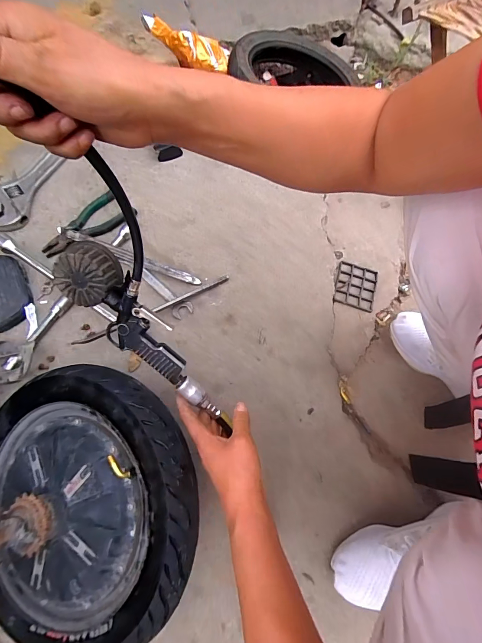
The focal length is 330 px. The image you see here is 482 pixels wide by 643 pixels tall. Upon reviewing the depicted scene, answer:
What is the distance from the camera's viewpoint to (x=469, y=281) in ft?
1.068

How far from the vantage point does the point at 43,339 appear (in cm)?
60.3

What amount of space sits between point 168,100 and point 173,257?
445mm

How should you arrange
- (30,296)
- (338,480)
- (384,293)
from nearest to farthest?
(338,480)
(30,296)
(384,293)

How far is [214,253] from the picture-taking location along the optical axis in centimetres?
66.6

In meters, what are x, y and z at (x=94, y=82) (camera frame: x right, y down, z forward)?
(-0.089, -0.145, 0.203)

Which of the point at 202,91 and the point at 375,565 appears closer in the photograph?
the point at 202,91

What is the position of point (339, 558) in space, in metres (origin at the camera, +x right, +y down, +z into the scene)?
(0.147, 0.354, 0.485)

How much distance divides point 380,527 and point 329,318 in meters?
0.359

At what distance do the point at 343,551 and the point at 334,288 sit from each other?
1.484ft

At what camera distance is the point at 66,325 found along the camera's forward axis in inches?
24.24

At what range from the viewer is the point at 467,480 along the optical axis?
316mm

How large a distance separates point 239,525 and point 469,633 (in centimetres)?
18.4

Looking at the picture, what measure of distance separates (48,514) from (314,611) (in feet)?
1.354

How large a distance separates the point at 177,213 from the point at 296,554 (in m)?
0.657

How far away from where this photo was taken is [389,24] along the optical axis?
978 millimetres

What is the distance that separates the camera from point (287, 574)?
281mm

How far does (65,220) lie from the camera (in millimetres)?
682

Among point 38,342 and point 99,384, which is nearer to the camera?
point 99,384

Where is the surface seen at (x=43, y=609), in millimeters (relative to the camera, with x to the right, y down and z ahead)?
(-245, 359, 403)

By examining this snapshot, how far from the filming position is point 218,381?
1.964 feet

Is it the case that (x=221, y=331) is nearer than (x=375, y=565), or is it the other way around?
(x=375, y=565)

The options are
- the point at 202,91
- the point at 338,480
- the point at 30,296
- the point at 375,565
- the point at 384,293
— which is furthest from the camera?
the point at 384,293
